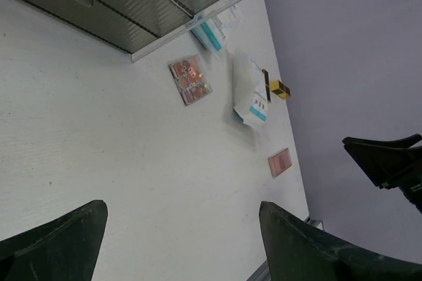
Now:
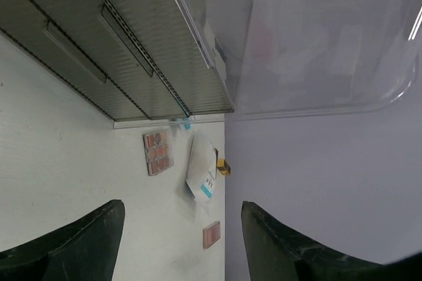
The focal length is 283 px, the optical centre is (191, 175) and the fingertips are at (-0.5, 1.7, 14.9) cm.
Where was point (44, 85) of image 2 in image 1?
[45, 28]
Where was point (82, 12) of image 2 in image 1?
out of view
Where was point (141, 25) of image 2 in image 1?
out of view
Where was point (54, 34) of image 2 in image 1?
out of view
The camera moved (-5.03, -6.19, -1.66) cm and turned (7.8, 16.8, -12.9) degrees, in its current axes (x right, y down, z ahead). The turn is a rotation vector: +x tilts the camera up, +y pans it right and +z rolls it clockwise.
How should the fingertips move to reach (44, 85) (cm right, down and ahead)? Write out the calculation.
Match in image 1: (45, 28)
Lens distortion: small
Without the rotation = (45, 28) rotated by (-7.8, -16.8, 12.9) degrees = (-24, 9)
Shift in y = 9 - 85 = -76 px
Pixels from centre = 9 - 175 = -166 px
Depth = (focal length · move down - pixels from centre · move ahead) / shift = (283 · (-6.19) - (-166) · (-1.66)) / (-76) = (-1751.77 - 275.56) / (-76) = -2027.33 / (-76) = 26.7 cm
Right of the camera ≈ -14.0 cm
Down from the camera ≈ -8.6 cm
Offset = (right, down, depth) - fingertips = (-14.0, -8.6, 26.7) - (-0.5, 1.7, 14.9) = (-13.5, -10.3, 11.8) cm
Between the fingers? no
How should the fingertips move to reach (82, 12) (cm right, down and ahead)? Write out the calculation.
Match in image 1: out of view, so can't triangulate
Depth by eye ≈ 18.8 cm
Right of the camera ≈ -7.4 cm
Down from the camera ≈ -11.0 cm
Offset = (right, down, depth) - fingertips = (-7.4, -11.0, 18.8) - (-0.5, 1.7, 14.9) = (-6.9, -12.7, 3.9) cm
Between the fingers? no
